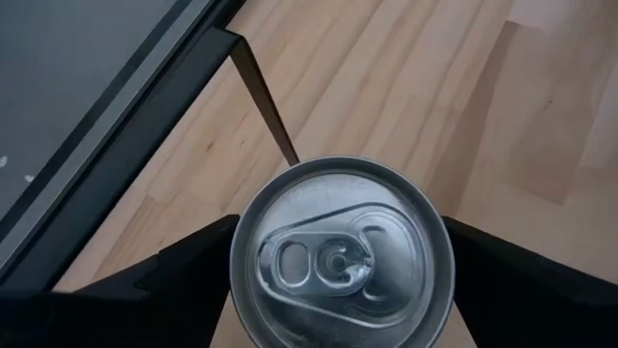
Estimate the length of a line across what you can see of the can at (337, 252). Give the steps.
Actual span ≈ 5.6 cm
Endpoints: (231, 252), (452, 252)
Span in pixels = 452 - 231 = 221 px
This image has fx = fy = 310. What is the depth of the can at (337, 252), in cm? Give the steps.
Depth = focal length × actual span / span in pixels = 310 × 5.6 / 221 = 7.9 cm
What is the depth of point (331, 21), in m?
0.309
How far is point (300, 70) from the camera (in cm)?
29.5
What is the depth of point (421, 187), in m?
0.246
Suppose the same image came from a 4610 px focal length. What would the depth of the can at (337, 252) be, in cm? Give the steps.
Depth = focal length × actual span / span in pixels = 4610 × 5.6 / 221 = 116.8 cm
